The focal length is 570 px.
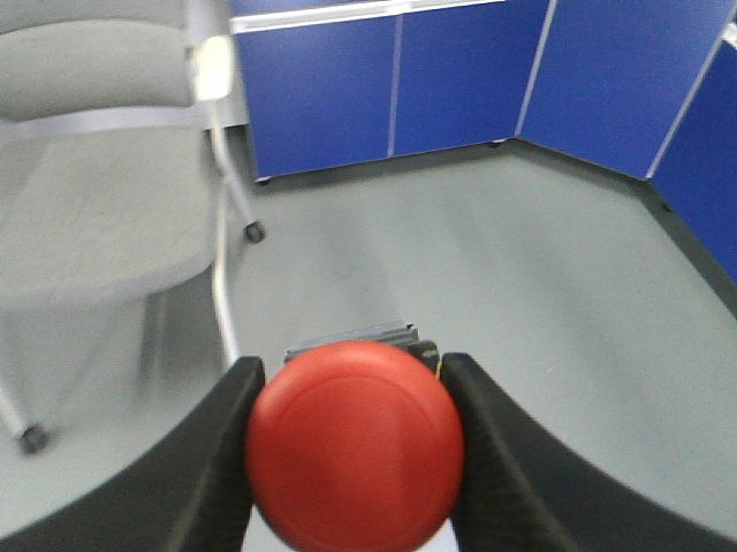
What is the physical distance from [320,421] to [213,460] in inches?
0.85

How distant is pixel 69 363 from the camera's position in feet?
4.492

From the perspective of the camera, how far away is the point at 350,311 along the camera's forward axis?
149.3 cm

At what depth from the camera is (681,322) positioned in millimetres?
1361

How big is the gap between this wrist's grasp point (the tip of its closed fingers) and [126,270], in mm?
827

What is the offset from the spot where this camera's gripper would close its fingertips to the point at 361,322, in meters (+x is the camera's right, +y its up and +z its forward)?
(0.013, -0.153, 1.340)

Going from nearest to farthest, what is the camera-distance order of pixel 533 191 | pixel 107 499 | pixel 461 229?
pixel 107 499
pixel 461 229
pixel 533 191

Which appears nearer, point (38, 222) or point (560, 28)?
point (38, 222)

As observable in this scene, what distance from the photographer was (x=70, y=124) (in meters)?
1.212

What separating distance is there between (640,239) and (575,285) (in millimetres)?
210

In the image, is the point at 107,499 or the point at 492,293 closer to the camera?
the point at 107,499

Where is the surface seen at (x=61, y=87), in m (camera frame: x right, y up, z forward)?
(-0.574, 0.320, 1.119)

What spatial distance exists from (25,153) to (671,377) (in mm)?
1438

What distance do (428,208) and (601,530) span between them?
1757mm

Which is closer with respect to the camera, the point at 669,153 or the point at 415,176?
the point at 669,153

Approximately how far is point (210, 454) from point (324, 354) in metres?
0.029

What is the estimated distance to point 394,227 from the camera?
5.712 feet

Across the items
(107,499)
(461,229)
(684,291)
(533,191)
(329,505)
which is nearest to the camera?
(107,499)

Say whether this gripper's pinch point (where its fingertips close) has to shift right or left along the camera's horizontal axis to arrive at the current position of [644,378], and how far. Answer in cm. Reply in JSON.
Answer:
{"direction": "right", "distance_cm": 63.4}

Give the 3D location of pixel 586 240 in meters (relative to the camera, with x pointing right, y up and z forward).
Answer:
(0.683, 0.032, 1.693)

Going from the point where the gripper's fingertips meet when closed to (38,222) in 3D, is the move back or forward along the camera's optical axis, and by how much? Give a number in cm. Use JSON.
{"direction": "forward", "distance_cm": 88.2}

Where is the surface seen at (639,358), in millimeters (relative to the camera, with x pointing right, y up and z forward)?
(695, -262, 1407)

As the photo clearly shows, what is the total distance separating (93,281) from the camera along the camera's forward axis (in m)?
0.856

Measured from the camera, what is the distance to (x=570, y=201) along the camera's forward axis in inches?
71.68

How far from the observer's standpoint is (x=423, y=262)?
1628 mm

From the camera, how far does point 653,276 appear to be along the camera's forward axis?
1.458 m

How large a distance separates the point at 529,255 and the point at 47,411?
1.277 meters
